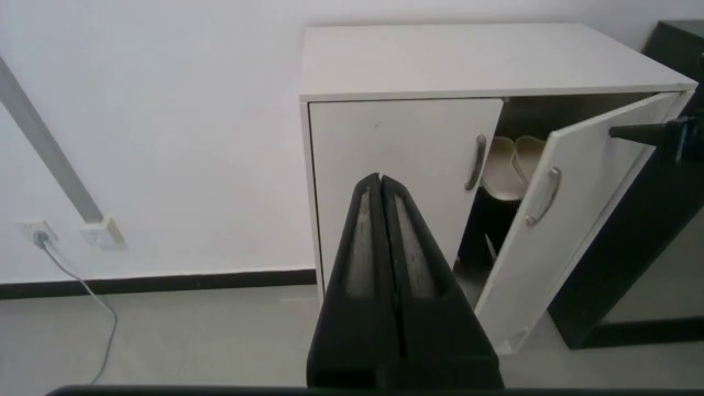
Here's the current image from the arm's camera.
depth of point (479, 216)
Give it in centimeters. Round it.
Around 78 centimeters.

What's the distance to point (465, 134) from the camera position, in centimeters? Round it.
Roughly 44 centimeters.

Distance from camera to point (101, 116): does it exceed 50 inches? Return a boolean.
false

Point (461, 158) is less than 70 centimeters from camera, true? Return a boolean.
true

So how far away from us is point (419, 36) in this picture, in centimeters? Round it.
Point (419, 36) sits about 55 centimeters away.

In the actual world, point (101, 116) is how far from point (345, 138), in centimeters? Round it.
approx 52 centimeters

